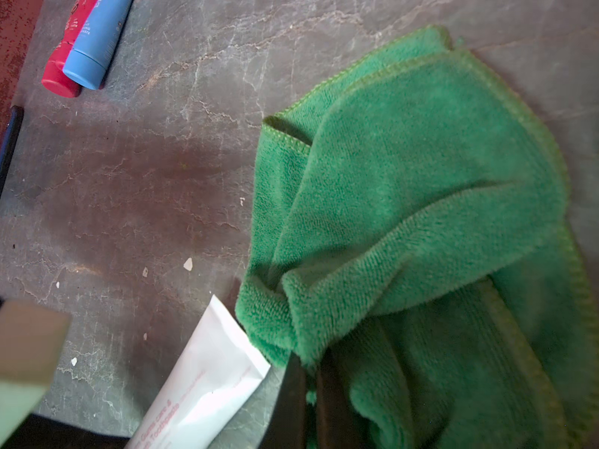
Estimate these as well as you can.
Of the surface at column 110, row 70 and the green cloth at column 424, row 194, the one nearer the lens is the green cloth at column 424, row 194.
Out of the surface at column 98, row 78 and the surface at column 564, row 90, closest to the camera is the surface at column 564, row 90.
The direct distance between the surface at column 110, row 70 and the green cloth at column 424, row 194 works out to 34.1cm.
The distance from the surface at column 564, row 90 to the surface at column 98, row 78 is 37.3cm.
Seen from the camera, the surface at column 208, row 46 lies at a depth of 20.2cm.
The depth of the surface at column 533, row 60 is 9.7cm.
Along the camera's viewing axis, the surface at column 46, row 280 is 28.3cm out.
